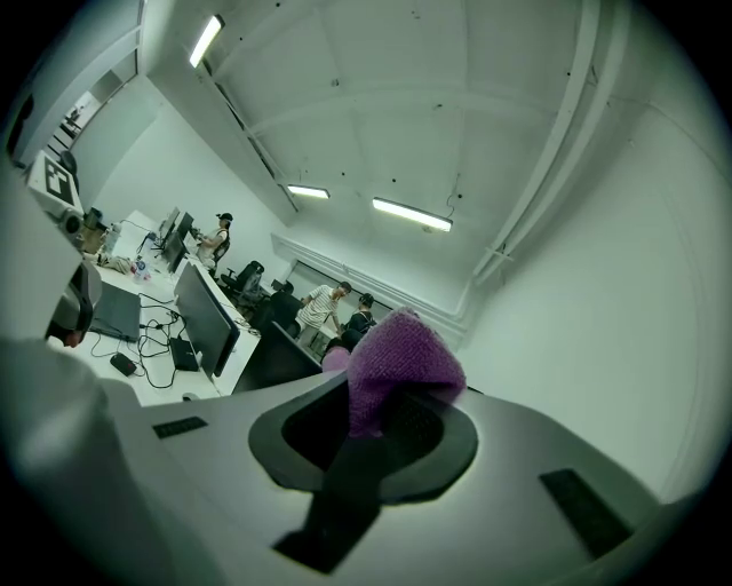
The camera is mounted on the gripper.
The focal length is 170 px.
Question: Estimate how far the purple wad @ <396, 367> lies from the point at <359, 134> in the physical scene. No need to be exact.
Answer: Approximately 3.0 metres

